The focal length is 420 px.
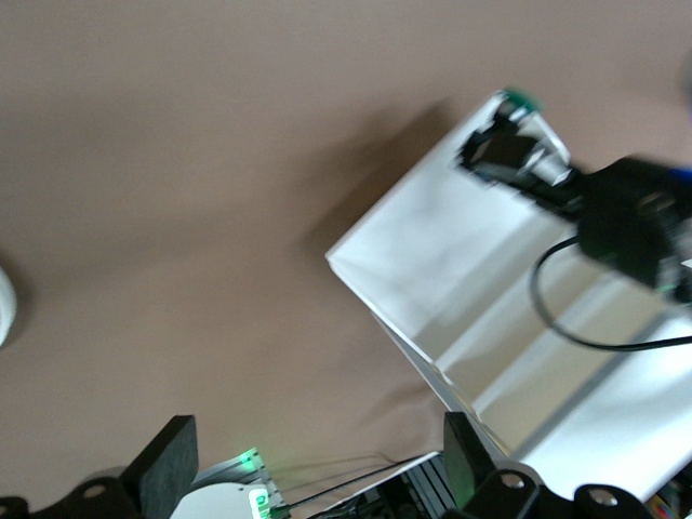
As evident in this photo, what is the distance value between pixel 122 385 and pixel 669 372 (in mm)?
581

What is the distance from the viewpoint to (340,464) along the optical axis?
740 mm

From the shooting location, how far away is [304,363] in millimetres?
598

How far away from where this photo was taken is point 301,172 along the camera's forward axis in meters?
0.46

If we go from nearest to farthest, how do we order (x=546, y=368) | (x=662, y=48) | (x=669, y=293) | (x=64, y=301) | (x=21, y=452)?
(x=669, y=293) < (x=546, y=368) < (x=64, y=301) < (x=21, y=452) < (x=662, y=48)

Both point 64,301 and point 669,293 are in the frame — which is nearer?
point 669,293

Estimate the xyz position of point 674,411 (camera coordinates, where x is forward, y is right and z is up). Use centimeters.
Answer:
(38.0, 29.7, -13.5)

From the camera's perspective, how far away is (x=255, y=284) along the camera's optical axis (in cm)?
50.9

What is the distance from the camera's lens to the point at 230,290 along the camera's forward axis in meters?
0.50

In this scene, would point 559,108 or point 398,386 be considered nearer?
point 559,108

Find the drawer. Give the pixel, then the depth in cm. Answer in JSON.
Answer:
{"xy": [454, 260], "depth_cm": 51.4}

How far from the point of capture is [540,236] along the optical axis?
1.677 ft

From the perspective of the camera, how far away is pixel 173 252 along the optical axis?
45.2 cm

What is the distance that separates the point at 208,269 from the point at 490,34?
1.366ft

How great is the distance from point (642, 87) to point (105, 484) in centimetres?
74.6

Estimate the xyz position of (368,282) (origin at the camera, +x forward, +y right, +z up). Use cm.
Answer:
(47.7, 2.1, -2.1)

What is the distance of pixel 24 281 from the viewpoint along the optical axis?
1.348ft

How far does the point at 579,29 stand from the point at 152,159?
0.52 m
